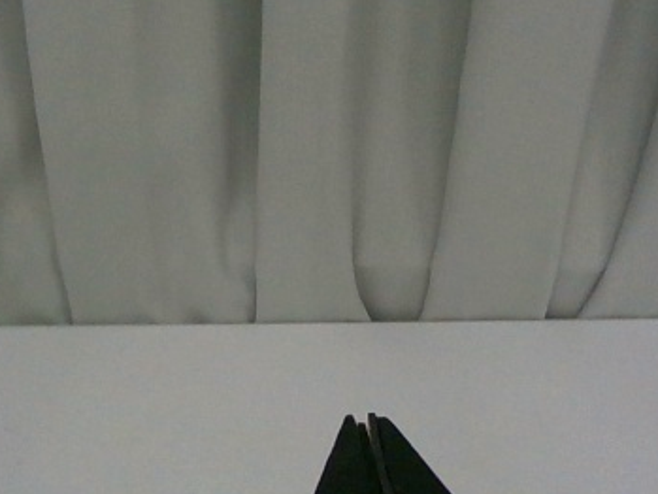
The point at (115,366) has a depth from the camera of 55.0 centimetres.
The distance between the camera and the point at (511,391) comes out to 54.2 centimetres.
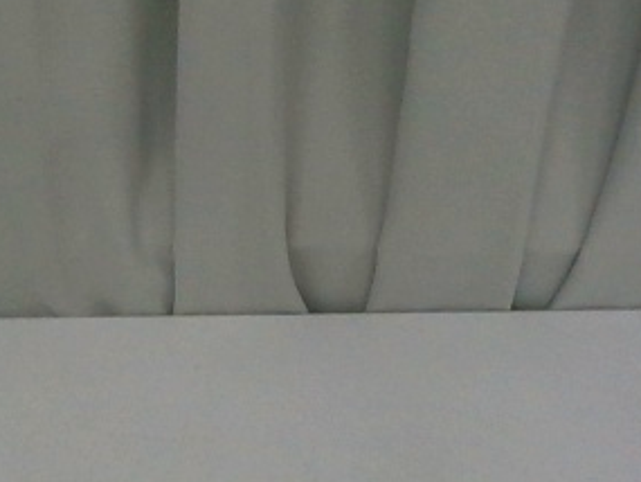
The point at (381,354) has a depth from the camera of 58.9 centimetres.
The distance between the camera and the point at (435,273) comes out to 60.8 centimetres.
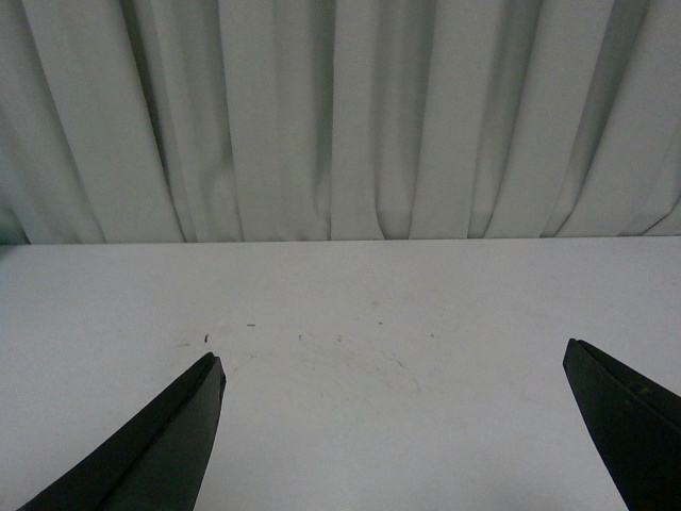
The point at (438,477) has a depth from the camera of 35.2 centimetres.
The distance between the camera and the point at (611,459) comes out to 8.6 centimetres.
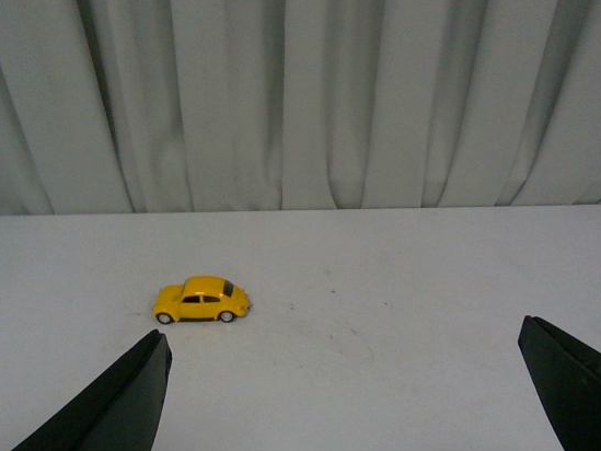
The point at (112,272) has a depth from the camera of 60.4 centimetres.
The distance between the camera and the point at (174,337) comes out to 47.0 centimetres.
